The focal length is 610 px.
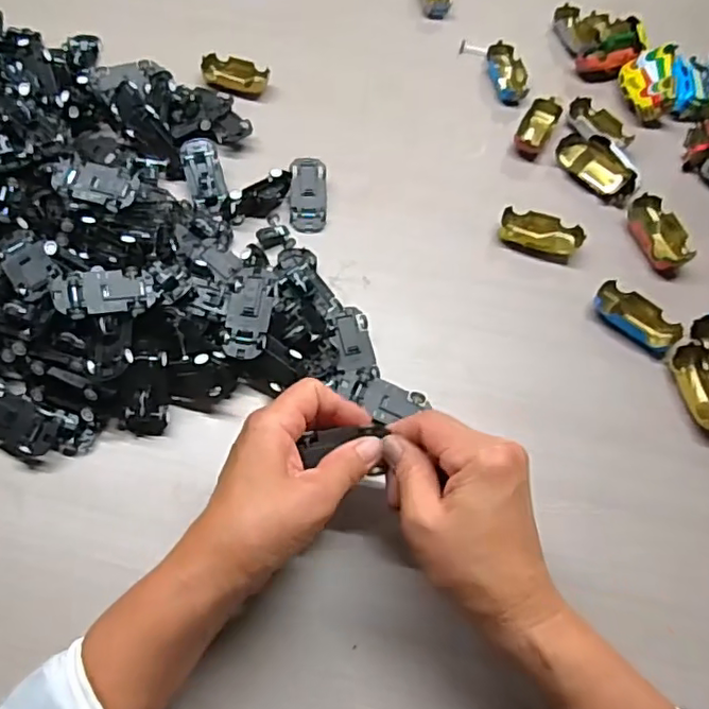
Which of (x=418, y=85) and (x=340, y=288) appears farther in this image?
(x=418, y=85)

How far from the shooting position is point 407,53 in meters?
0.626

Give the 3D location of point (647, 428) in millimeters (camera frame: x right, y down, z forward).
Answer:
(202, 52, 465)

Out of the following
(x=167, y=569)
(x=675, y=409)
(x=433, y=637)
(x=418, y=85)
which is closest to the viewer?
(x=167, y=569)

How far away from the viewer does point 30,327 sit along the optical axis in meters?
0.367

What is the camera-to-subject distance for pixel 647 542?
17.08 inches

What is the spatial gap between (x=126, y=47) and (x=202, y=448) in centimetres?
41.5

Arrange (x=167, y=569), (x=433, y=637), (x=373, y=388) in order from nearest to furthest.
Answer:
1. (x=167, y=569)
2. (x=433, y=637)
3. (x=373, y=388)

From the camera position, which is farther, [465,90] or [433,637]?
[465,90]

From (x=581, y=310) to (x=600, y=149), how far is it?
0.529 feet

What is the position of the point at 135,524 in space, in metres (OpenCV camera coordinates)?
(-0.139, 0.107, 0.366)

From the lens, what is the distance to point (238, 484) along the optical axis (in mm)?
303

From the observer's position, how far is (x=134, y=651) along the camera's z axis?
27.0cm

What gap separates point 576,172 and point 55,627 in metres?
0.542

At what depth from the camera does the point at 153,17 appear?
0.601 m

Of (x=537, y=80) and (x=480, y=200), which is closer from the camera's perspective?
(x=480, y=200)

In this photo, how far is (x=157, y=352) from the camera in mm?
382

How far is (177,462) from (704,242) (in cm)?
47.3

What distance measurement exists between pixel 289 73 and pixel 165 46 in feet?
0.408

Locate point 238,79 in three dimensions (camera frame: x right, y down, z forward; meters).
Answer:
(-0.111, -0.256, 0.561)

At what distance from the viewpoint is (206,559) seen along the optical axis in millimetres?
286

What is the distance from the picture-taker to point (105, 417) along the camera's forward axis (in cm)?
38.5

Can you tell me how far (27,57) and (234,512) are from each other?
0.429 metres
